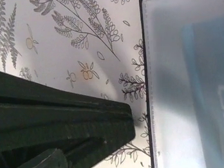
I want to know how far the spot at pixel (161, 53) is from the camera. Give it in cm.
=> 11 cm.
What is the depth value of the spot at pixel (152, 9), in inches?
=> 4 in.
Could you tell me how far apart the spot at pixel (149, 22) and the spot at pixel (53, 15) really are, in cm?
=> 9 cm.
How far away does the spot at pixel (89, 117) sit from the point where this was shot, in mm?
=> 129 mm.
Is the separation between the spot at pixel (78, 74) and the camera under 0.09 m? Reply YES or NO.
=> NO.
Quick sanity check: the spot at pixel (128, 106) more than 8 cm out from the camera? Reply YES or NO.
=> YES.
